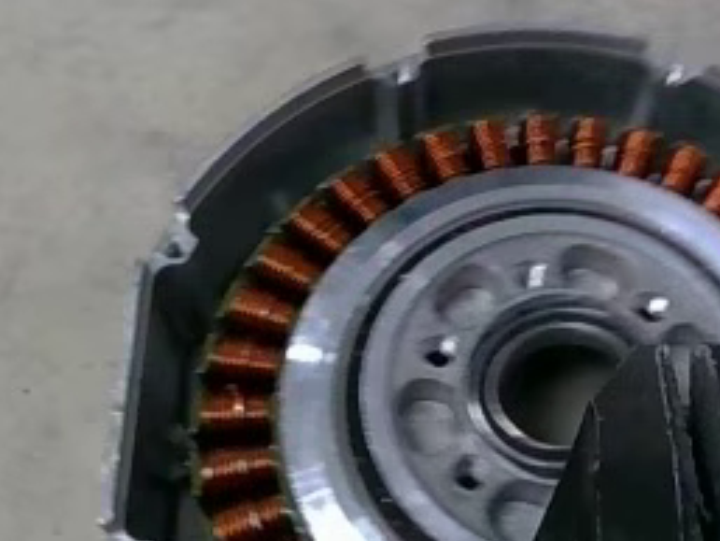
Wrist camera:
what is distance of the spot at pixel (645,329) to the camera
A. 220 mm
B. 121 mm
B

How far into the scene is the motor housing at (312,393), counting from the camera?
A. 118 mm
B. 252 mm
A

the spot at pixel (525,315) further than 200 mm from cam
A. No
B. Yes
A

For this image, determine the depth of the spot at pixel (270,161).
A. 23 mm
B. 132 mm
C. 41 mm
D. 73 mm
B

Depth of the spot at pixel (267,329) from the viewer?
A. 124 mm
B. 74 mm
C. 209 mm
A

